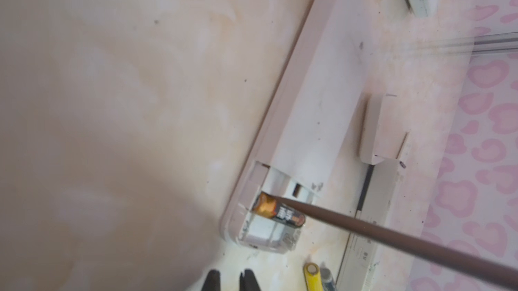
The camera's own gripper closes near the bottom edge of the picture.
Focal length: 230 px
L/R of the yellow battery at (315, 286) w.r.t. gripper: right
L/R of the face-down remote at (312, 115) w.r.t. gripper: right
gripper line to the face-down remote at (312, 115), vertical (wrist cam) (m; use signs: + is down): -0.054
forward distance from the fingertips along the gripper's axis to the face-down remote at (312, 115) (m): 0.039
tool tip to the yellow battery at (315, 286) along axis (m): 0.046
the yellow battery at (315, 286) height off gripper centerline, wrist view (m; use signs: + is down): 0.069
